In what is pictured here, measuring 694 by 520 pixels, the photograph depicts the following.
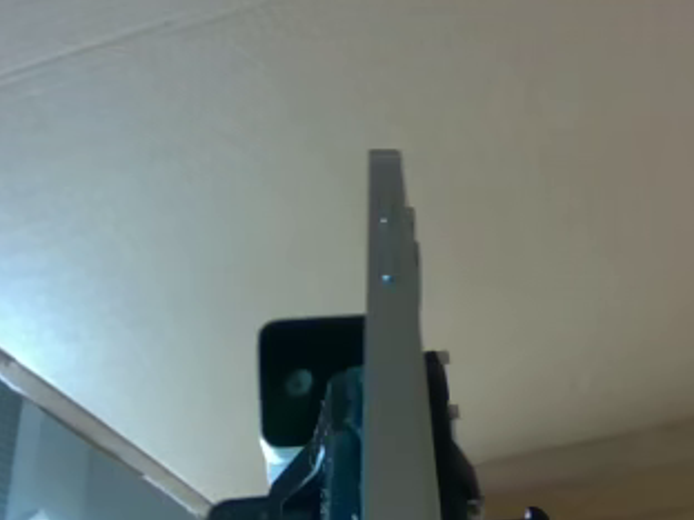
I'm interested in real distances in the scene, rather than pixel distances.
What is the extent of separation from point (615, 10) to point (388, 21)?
0.14 m

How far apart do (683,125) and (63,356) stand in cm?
58.4

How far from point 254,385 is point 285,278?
18.5cm

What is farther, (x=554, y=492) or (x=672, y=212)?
(x=554, y=492)

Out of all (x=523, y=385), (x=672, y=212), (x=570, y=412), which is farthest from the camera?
(x=570, y=412)

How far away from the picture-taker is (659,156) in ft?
1.76

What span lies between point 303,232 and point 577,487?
1.793 feet

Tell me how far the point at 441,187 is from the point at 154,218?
0.724ft

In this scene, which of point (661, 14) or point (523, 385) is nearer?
point (661, 14)

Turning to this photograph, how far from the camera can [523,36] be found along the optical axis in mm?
452

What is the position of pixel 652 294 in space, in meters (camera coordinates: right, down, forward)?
(0.295, 0.033, 0.670)

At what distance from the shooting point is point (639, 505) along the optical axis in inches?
33.49

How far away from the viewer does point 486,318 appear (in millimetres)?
690

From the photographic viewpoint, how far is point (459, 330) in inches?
27.60

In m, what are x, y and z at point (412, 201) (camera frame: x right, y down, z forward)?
(0.052, -0.045, 0.561)

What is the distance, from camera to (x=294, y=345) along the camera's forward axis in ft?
0.75

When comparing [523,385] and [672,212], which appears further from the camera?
[523,385]

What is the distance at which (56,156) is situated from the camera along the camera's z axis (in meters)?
0.52

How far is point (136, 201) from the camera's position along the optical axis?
55.3 centimetres

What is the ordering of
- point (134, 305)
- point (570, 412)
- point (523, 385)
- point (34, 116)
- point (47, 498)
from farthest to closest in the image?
point (47, 498) → point (570, 412) → point (523, 385) → point (134, 305) → point (34, 116)

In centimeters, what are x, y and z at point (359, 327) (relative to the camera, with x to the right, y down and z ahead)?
(0.4, 2.2, 23.1)

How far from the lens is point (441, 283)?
64.2 centimetres

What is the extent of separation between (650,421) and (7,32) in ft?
2.64
